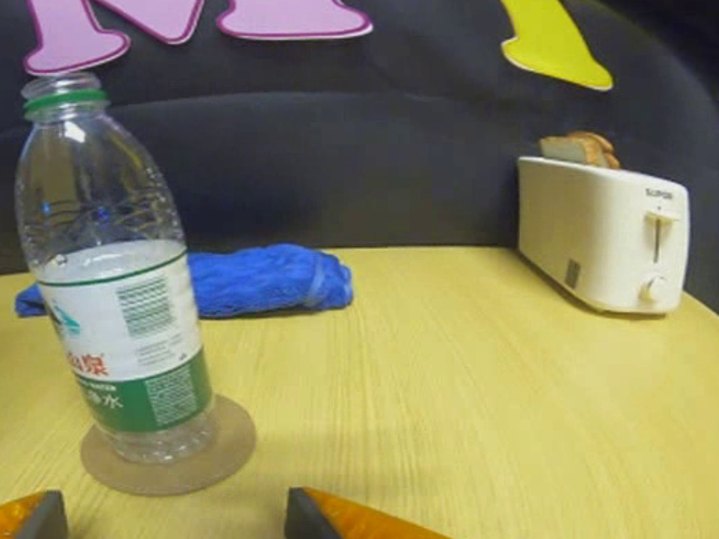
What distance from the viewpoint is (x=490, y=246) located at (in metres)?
0.632

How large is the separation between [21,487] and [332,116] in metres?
0.510

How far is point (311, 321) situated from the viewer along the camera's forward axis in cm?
33.9

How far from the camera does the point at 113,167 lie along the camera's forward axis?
4.87 inches

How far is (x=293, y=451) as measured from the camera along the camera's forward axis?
188 millimetres

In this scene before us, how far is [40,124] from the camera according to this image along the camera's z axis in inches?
4.41

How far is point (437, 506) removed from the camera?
0.533 ft

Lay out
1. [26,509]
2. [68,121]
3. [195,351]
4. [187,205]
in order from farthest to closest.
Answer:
[187,205] → [195,351] → [68,121] → [26,509]

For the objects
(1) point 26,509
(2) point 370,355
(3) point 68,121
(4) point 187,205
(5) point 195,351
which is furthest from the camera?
(4) point 187,205

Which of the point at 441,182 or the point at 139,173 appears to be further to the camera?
the point at 441,182

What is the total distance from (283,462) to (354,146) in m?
0.436

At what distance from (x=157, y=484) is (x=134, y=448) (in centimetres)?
2.3

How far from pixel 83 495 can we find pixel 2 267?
586 millimetres

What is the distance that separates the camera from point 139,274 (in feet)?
0.433

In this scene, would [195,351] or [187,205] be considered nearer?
[195,351]

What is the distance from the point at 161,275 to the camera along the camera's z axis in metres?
0.139

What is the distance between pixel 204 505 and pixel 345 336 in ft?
0.623

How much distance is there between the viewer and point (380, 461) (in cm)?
19.0

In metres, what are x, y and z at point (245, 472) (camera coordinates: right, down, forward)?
(-0.048, 0.107, 0.169)

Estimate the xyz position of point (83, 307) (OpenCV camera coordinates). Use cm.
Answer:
(-9.7, 1.3, 12.4)

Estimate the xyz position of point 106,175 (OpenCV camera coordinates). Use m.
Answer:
(-0.081, -0.042, 0.122)

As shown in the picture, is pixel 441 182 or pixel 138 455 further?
pixel 441 182

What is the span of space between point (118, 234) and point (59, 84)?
7.5cm
